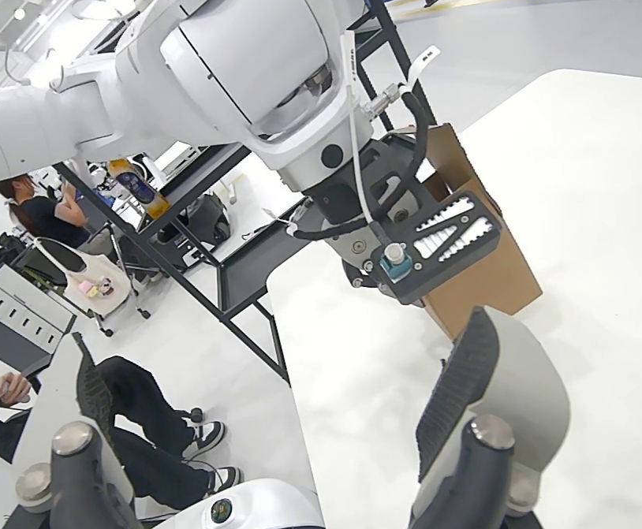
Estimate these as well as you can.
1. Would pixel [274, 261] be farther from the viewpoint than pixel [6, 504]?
Yes.
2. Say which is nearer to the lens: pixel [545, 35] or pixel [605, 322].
The closer one is pixel [605, 322].
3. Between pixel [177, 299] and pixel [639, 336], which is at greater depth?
I think pixel [177, 299].
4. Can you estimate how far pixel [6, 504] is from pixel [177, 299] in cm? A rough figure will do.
Estimated: 229cm.
